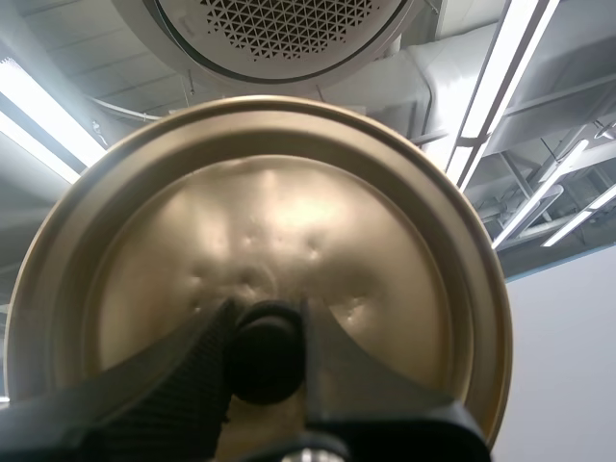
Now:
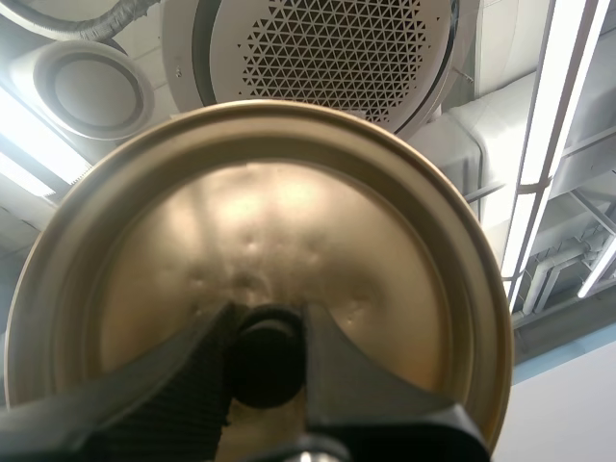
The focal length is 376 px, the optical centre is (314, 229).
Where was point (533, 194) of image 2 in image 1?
[470, 148]
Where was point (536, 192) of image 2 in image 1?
[473, 147]
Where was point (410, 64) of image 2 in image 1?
out of view
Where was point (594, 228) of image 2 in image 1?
[513, 191]
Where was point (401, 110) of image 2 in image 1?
[360, 31]
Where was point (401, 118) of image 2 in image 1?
[359, 42]
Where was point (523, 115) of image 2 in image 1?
[477, 66]
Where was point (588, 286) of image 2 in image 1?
[497, 243]
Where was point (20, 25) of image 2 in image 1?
out of view
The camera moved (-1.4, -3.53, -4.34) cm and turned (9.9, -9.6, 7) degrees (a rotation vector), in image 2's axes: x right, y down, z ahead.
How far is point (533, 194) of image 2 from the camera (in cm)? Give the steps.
Same point in image 1: (470, 148)
Lens distortion: small
Without the rotation = (470, 148) rotated by (-9.9, 9.6, -7) degrees = (536, 187)
Shift in y = 187 - 194 = -7 px, too small to triangulate
Depth ~ 191.4 cm
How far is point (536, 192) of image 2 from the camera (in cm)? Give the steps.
Same point in image 1: (473, 147)
Lens distortion: small
Without the rotation = (473, 147) rotated by (-9.9, 9.6, -7) degrees = (539, 185)
Shift in y = 185 - 192 = -7 px, too small to triangulate
Depth ~ 191.4 cm
